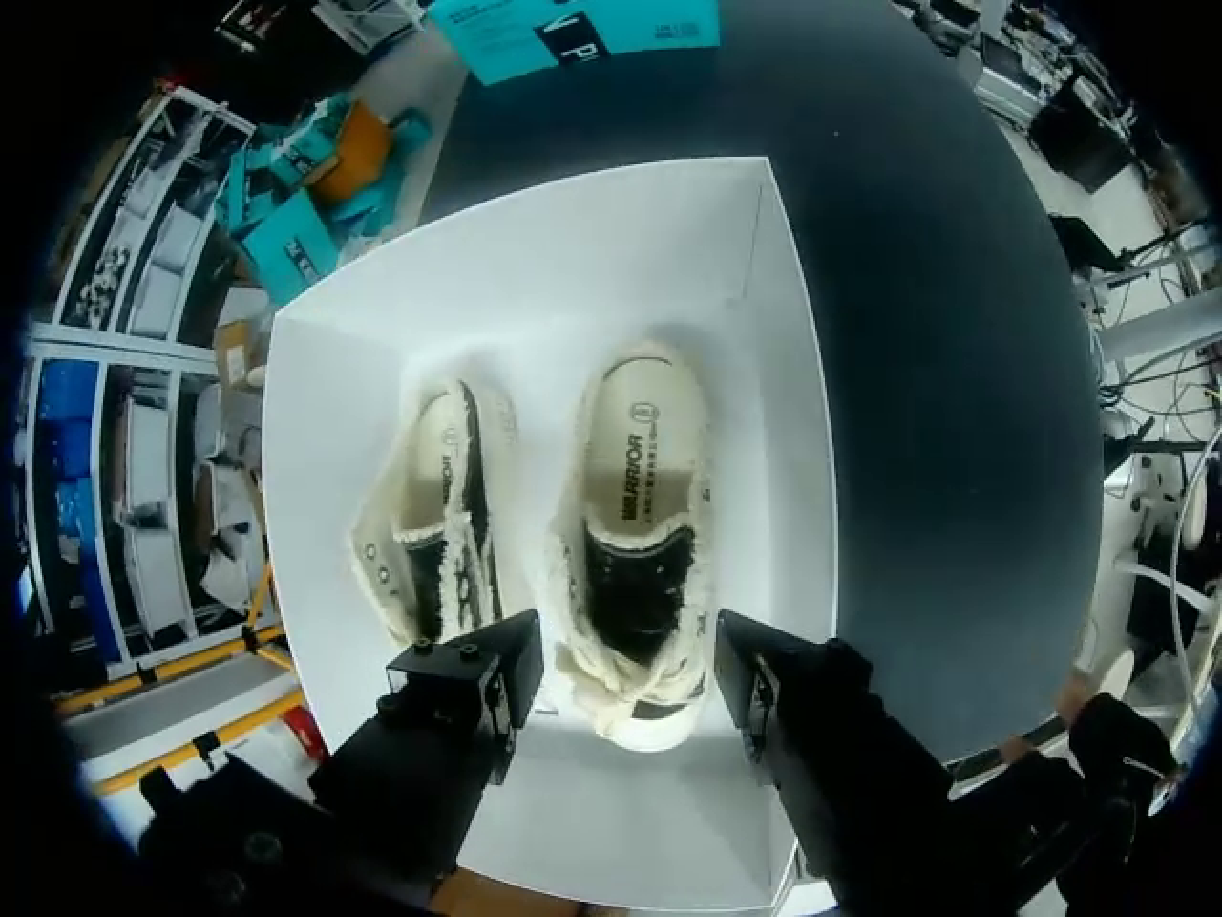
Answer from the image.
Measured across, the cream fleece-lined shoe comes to 7.8 cm.
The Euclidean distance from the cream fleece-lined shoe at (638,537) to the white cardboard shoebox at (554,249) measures 15.3 cm.
